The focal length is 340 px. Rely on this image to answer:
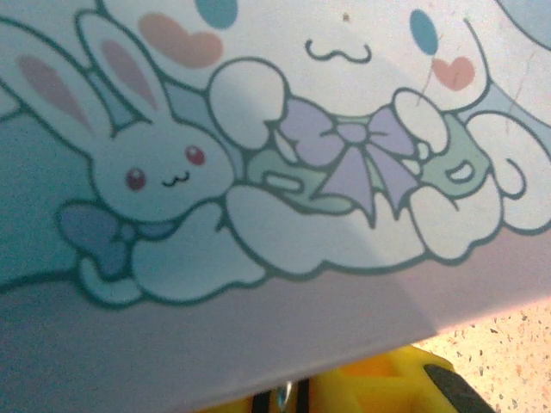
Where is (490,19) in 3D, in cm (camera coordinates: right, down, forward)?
(4.1, -3.6, 6.3)

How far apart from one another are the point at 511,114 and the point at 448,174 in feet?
0.06

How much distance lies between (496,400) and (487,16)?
142 millimetres

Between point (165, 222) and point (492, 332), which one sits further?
point (492, 332)

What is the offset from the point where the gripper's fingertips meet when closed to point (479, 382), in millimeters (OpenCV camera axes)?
(80, 36, 39)

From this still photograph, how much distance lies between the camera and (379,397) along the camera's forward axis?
0.185 feet

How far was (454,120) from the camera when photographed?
5.8cm

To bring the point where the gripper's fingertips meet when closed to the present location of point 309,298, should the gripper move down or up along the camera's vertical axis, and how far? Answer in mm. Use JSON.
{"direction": "up", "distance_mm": 20}

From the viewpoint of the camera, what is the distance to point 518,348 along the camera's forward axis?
144 millimetres

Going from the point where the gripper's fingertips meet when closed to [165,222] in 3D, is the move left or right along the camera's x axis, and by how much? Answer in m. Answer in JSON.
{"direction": "left", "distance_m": 0.017}

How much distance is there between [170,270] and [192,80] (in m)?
0.03

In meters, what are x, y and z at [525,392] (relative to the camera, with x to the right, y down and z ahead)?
(0.105, 0.078, 0.139)

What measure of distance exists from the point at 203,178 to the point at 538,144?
0.06 meters

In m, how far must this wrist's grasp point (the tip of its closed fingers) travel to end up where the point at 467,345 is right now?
0.09

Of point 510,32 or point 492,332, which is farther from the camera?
point 492,332

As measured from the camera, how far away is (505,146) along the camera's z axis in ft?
0.19

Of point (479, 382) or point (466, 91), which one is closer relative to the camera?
point (466, 91)

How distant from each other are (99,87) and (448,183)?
5.7 cm

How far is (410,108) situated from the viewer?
0.186 feet

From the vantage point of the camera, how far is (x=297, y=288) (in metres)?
0.05

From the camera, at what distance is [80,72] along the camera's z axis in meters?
0.05

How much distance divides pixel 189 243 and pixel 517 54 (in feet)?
0.23

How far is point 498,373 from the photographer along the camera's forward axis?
0.448 ft

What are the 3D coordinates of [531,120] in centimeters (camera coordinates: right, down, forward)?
(4.7, -1.6, 6.1)

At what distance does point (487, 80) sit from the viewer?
2.40 inches
